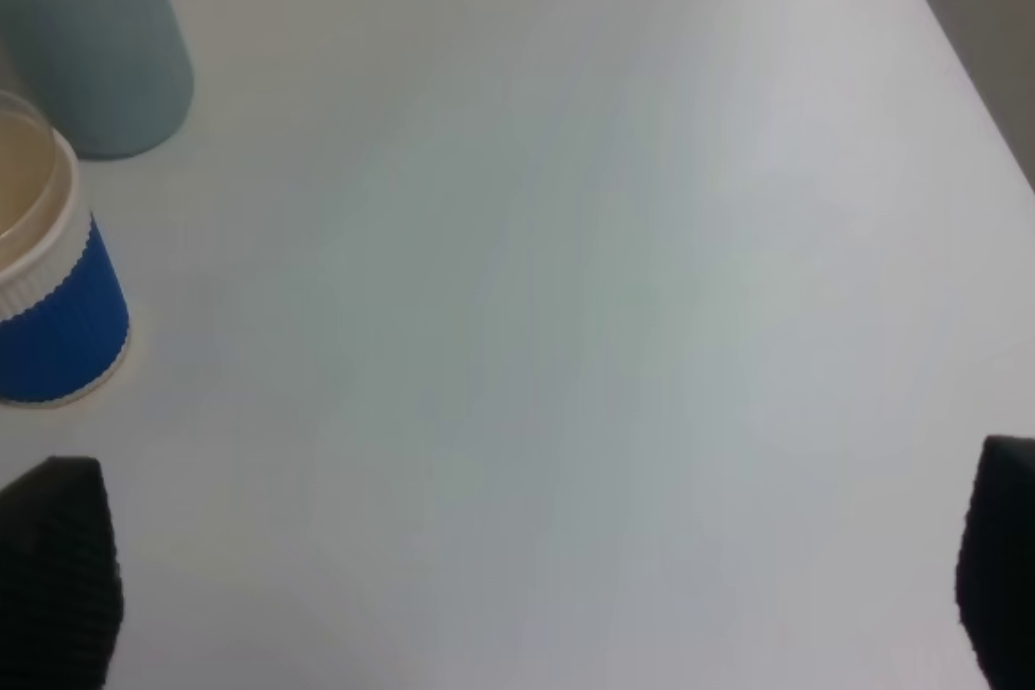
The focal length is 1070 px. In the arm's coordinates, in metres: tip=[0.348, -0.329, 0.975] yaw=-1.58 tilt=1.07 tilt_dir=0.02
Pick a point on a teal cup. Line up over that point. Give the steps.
Teal cup: pixel (67, 9)
Going straight down, the gripper lands: below the image
Gap right in the image ~ -0.167 m
Gap up in the image ~ 0.269 m
Image right, in the arm's axes = (cos(yaw), sin(yaw)) = (cos(-1.58), sin(-1.58)) = (-0.009, -1.000)
Image up, in the arm's axes = (-sin(yaw), cos(yaw)) = (1.000, -0.009)
Move = gap right * image right + gap up * image up = -0.167 * (-0.009, -1.000) + 0.269 * (1.000, -0.009) = (0.271, 0.165) m
Goal = tip + move = (0.348, -0.329) + (0.271, 0.165) = (0.619, -0.164) m
Distance to move = sqrt(0.271**2 + 0.165**2) = 0.317 m
Lined up before moving (within 0.02 m)? 0.317 >= 0.02, so no
